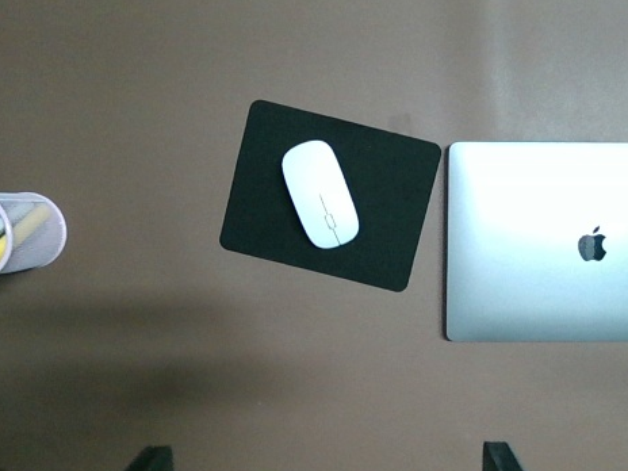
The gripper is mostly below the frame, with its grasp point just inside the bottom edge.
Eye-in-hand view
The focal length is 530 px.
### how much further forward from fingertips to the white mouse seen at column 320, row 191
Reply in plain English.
To be level with the white mouse seen at column 320, row 191, the gripper must still advance 376 mm.

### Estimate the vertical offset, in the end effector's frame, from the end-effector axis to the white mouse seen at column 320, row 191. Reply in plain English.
The up/down offset of the white mouse seen at column 320, row 191 from the tool axis, in the tool frame, is 96 mm up.

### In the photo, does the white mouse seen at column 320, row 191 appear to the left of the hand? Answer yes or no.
Yes

